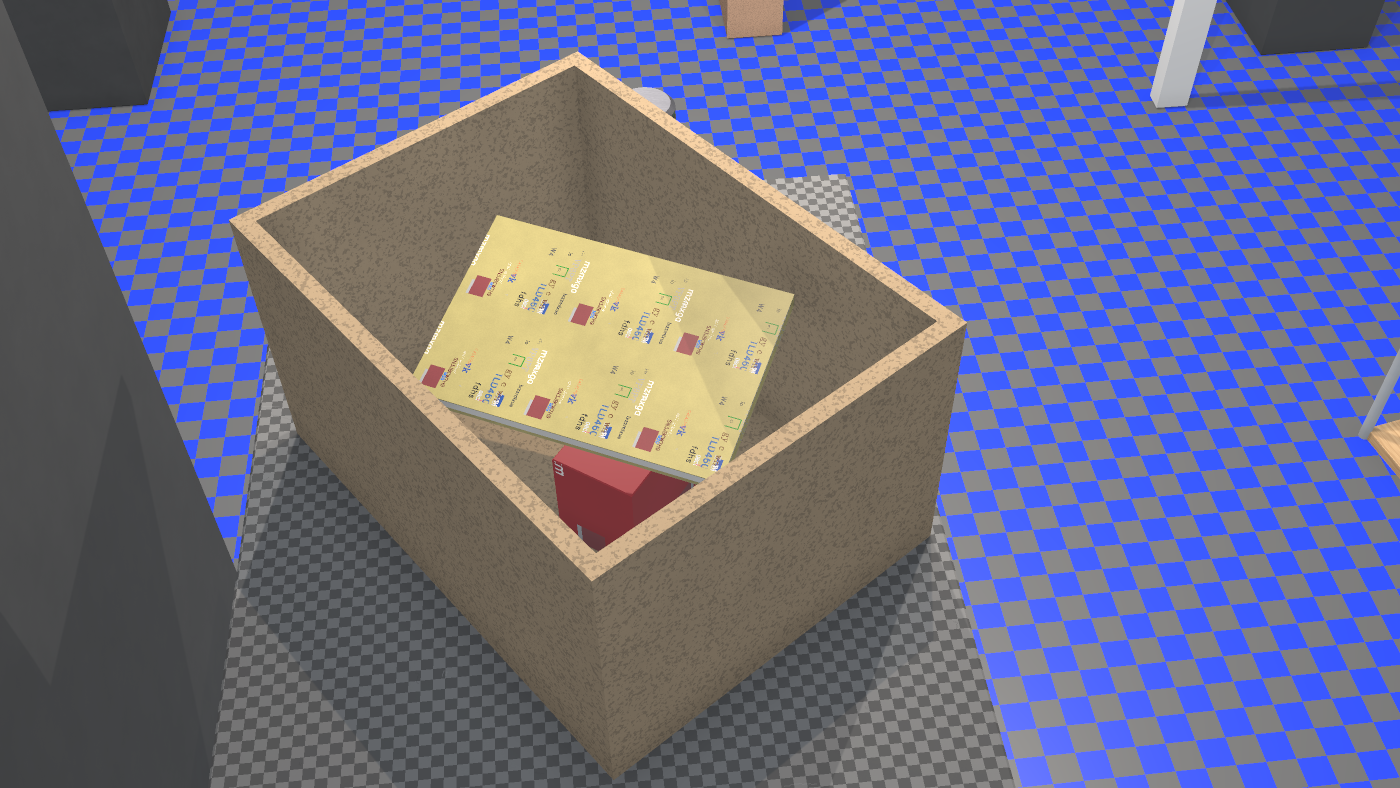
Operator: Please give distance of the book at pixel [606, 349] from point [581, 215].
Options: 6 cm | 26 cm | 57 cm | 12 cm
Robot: 26 cm
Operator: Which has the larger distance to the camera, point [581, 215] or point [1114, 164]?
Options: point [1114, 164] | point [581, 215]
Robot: point [1114, 164]
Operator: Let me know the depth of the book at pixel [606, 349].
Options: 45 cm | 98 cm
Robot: 98 cm
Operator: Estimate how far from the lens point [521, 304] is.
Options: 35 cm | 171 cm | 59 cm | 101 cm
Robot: 101 cm
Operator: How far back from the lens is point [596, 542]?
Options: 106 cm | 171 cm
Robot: 106 cm
